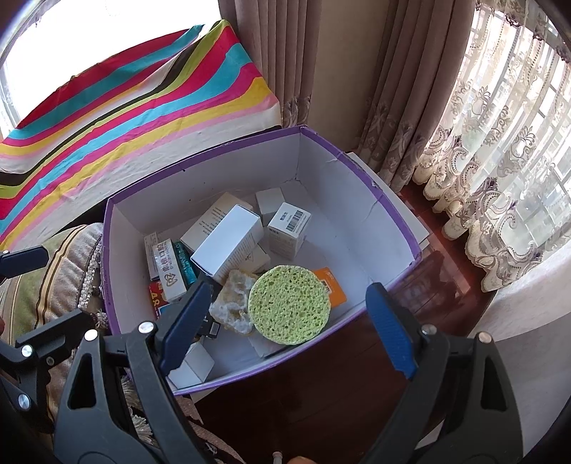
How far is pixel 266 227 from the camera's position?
0.316m

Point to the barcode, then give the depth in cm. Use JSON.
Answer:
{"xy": [290, 228], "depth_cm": 25.2}

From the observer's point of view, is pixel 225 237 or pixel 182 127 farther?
pixel 182 127

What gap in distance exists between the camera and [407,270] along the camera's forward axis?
0.629ft

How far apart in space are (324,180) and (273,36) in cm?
43.4

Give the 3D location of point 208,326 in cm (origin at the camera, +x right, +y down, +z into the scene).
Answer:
(-9.1, 11.7, 21.6)

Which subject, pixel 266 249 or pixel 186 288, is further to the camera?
pixel 266 249

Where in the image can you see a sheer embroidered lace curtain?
[500,160]

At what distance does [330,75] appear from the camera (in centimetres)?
64.8

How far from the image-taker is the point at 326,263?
0.306 metres

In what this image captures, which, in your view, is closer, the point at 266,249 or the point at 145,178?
the point at 145,178

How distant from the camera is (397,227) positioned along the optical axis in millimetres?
223

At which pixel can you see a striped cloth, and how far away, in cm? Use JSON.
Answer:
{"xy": [135, 106], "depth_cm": 37.2}

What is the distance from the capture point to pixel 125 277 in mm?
201

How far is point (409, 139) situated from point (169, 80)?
83.8 cm

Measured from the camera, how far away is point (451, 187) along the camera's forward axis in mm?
747

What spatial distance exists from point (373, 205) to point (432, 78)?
2.098 ft

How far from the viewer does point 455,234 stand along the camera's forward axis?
29.26 inches

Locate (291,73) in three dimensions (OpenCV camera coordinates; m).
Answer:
(0.009, -0.456, 0.561)

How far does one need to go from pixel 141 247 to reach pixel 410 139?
3.000 ft
